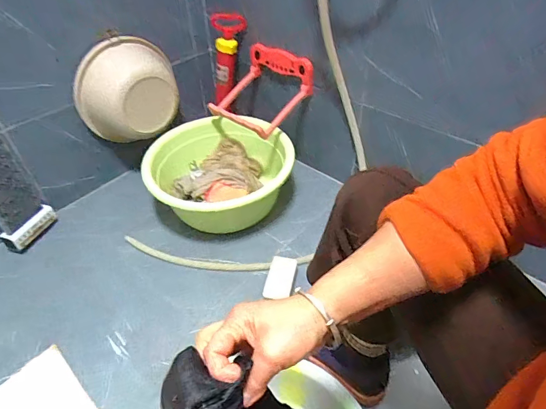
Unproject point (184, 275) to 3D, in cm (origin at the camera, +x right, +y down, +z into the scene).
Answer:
(-21.8, 17.7, 92.2)

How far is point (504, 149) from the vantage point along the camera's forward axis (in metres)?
0.321

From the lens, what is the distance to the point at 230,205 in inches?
33.89

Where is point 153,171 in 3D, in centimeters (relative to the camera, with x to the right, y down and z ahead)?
(-33.0, -9.0, 103.1)

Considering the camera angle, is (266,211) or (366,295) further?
(266,211)

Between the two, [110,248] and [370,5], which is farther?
[110,248]

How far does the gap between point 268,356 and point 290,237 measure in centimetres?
71.0

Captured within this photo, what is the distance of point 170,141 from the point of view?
1065mm

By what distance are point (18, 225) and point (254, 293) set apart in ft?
2.142

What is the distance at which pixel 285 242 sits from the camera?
39.19 inches

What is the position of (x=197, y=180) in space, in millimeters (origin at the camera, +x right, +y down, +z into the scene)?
(-204, -66, 1004)

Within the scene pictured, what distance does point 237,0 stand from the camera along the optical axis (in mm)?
1221

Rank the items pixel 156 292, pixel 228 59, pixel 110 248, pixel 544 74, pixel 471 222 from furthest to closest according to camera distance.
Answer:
pixel 228 59 > pixel 110 248 > pixel 156 292 > pixel 544 74 > pixel 471 222

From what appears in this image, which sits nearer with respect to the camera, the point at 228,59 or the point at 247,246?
the point at 247,246

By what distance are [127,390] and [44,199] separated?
594 millimetres

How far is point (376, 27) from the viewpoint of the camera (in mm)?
814

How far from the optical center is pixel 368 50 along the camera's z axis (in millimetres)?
860

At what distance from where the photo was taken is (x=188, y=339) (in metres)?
0.817

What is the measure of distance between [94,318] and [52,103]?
1.809 ft

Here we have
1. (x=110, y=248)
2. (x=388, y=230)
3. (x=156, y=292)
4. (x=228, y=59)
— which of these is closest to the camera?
(x=388, y=230)

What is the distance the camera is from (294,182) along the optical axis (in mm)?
1101

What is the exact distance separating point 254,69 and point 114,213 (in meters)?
0.587

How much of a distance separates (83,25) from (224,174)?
0.700 m
